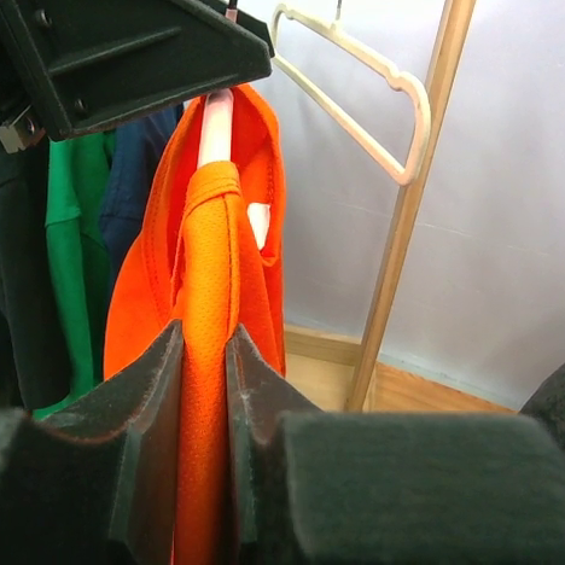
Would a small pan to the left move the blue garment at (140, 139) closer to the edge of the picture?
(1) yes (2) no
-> (2) no
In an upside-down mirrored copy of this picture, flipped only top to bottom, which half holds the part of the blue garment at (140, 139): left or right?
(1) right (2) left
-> (2) left
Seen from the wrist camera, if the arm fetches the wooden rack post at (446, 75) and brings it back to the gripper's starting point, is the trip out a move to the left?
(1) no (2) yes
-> (1) no
